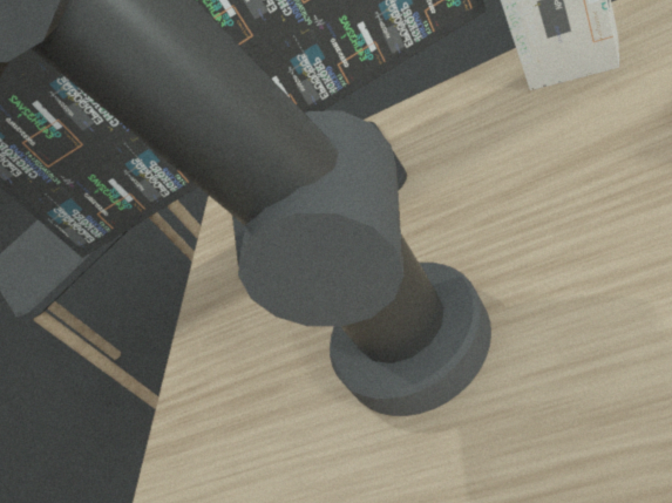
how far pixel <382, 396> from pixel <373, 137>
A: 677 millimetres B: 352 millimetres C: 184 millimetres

C: 184 millimetres

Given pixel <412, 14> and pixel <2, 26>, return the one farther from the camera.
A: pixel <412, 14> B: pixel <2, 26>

A: pixel <412, 14>

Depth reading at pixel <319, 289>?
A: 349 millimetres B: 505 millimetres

A: 349 millimetres

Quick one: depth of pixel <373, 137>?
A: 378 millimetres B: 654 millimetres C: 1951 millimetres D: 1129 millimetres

A: 378 millimetres

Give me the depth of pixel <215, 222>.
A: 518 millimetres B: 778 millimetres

B: 778 millimetres

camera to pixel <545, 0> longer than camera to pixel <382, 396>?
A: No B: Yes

B: Yes

